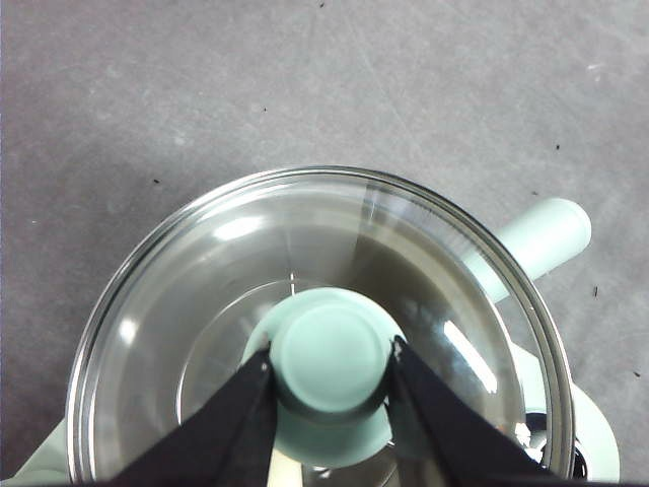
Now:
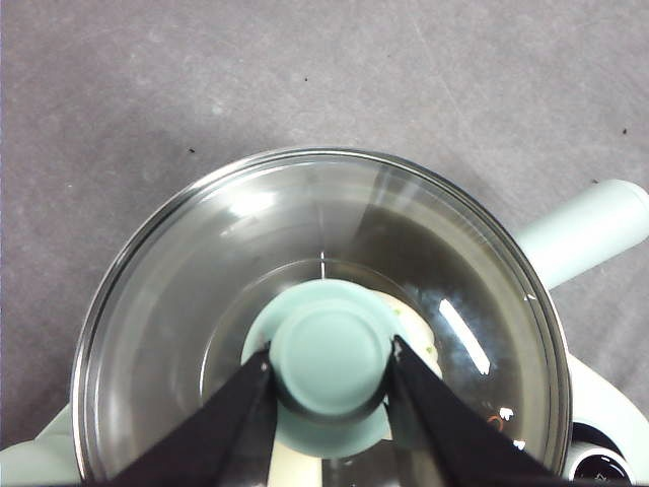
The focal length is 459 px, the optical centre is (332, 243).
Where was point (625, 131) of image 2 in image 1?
[558, 146]
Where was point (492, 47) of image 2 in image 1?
[435, 75]
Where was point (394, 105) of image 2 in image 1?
[350, 130]
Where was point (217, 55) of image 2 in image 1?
[177, 88]
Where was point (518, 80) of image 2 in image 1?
[460, 104]
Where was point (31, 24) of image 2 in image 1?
out of view
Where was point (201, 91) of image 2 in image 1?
[162, 124]
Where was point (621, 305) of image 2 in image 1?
[566, 304]
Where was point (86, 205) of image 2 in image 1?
[51, 240]
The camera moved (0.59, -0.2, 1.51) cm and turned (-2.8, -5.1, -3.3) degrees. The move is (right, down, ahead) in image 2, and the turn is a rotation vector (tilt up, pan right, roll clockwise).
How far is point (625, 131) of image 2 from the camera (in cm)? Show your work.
Match in image 1: (558, 146)
Lens distortion: small
Corrected for the turn = (558, 146) rotated by (2.8, 5.1, 3.3) degrees = (621, 132)
Shift in x = 621 - 625 = -4 px, too small to triangulate
Depth ≈ 35.2 cm
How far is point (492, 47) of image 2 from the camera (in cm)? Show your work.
Match in image 1: (435, 75)
Lens distortion: small
Corrected for the turn = (435, 75) rotated by (2.8, 5.1, 3.3) degrees = (492, 52)
Shift in y = 52 - 47 = 5 px, too small to triangulate
Depth ≈ 37.3 cm
